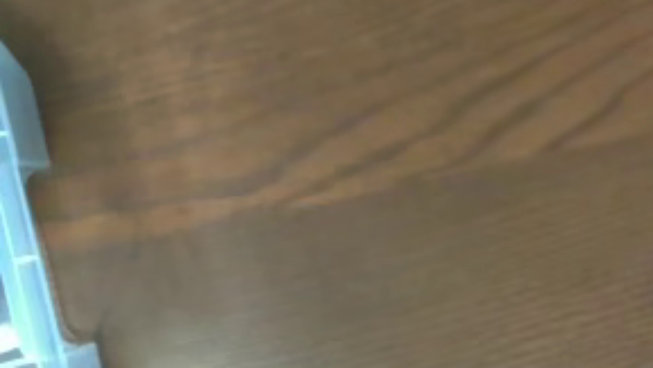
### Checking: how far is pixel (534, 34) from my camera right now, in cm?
approximately 43.3 cm

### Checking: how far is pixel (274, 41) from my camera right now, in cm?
approximately 41.8 cm

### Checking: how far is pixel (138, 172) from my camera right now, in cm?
approximately 40.7 cm

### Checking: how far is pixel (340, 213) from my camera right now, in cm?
approximately 41.7 cm

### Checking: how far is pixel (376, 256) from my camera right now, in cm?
approximately 41.7 cm

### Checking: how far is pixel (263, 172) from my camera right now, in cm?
approximately 41.4 cm

